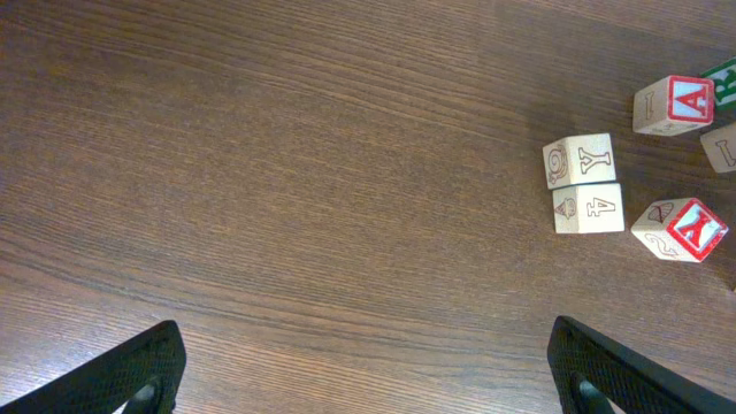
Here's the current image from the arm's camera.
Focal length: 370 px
The red-bordered block located at (696, 229) sits 249 mm from the gripper's fingertips.
